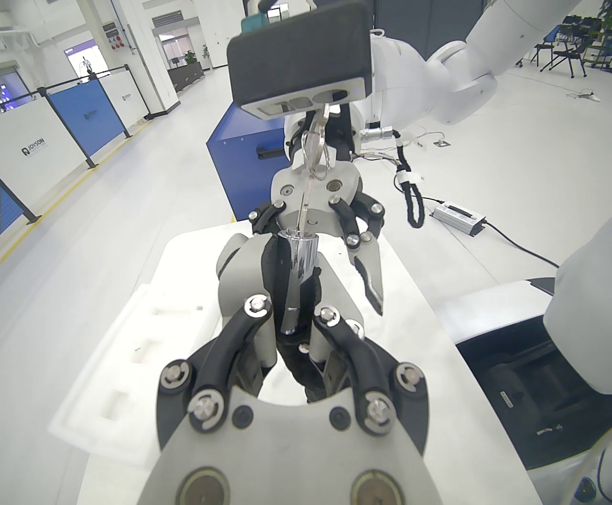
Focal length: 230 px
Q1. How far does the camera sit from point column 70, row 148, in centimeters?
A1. Depth: 311.0 centimeters.

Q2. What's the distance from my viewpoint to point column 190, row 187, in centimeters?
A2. It's about 235.5 centimeters away.

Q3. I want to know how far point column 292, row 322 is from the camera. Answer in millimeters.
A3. The camera is 109 millimeters from point column 292, row 322.

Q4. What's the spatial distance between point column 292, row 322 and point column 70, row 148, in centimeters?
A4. The distance is about 472.7 centimeters.

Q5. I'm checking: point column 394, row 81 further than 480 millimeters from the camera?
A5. No

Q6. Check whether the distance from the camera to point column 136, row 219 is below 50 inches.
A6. No

